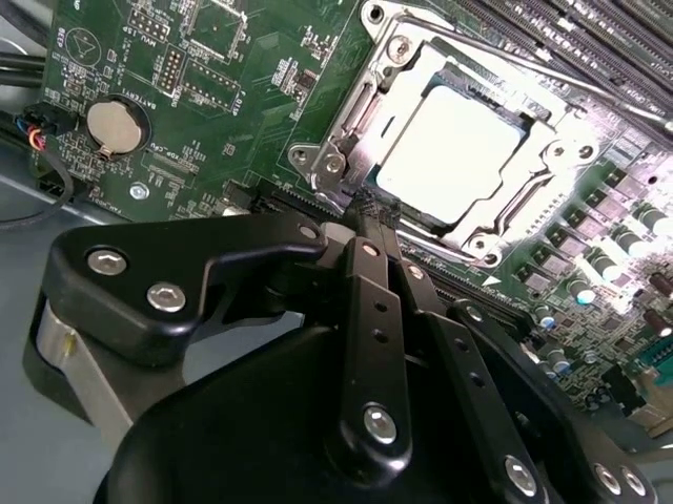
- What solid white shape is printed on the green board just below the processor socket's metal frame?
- A small triangle
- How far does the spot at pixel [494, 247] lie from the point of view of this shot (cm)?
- About 18.0 cm from the camera.
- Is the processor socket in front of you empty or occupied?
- Occupied
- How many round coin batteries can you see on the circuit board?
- One
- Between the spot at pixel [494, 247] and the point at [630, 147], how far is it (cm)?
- I'd say 6.2 cm.
